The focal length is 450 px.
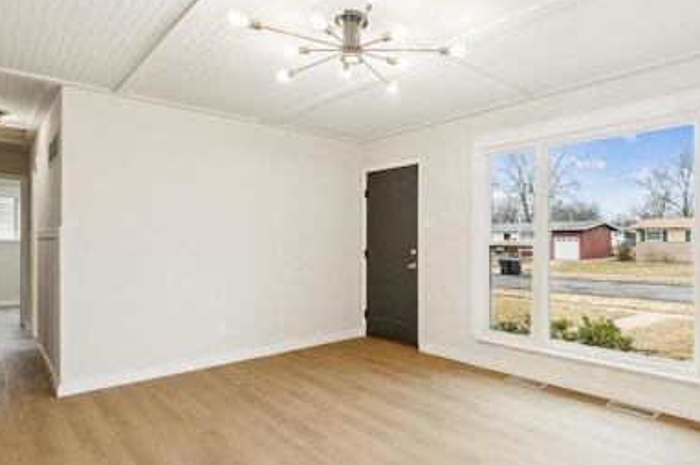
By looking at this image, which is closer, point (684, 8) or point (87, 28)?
point (684, 8)

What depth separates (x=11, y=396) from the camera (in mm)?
4361

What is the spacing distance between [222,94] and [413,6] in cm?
238

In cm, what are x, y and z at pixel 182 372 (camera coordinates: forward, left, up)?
(477, 156, -138)

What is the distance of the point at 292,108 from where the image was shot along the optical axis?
4765mm

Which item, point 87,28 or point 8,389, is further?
point 8,389

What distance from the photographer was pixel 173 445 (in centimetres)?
312

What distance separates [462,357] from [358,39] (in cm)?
340

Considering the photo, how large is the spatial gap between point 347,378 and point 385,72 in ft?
9.12

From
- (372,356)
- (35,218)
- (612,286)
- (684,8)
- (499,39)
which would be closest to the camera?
(684,8)

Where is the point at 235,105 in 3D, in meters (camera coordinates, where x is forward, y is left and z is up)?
(4.75, 1.06, 1.26)

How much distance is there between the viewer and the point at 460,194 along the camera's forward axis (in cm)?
474

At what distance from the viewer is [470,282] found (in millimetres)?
4607

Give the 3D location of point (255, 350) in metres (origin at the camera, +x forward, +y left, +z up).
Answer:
(5.26, 0.97, -1.32)

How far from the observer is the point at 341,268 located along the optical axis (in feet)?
19.6

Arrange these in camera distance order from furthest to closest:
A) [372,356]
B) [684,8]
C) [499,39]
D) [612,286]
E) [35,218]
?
[35,218]
[372,356]
[612,286]
[499,39]
[684,8]

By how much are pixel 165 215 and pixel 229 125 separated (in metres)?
1.17

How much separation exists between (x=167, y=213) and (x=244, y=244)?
83 cm

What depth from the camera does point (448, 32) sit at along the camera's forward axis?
9.28 feet

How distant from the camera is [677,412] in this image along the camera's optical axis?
2912 millimetres

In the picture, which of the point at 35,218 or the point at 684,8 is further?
the point at 35,218

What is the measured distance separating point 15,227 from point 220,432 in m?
8.95

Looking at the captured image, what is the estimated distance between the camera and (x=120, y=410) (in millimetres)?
3813
